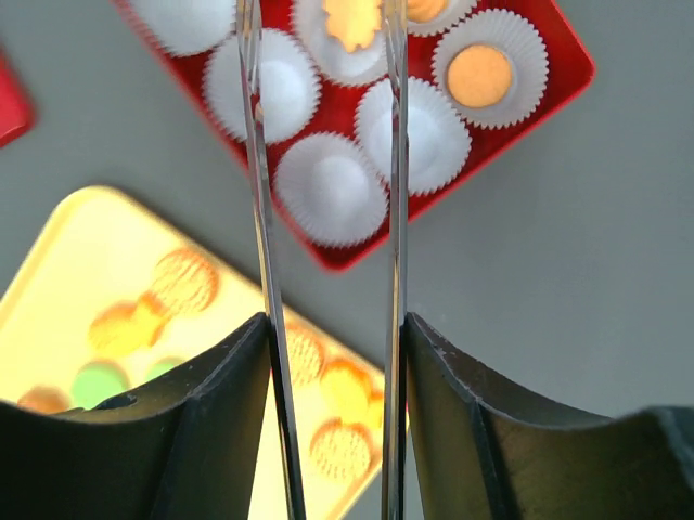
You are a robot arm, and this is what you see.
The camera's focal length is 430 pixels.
Sliding the round orange cookie at (480,73) away from the orange swirl cookie at (187,281)? Push it right or left, as the camera sees it?
right

To put a marker next to the round orange cookie at (480,73) on the side nearest the orange swirl cookie at (187,281), should it go on the right or left of the round orange cookie at (480,73) in the photo?
left

Splitting the photo down the middle, which half would be safe to throw away if the part of the red box at (572,67) is needed, left or right?
left

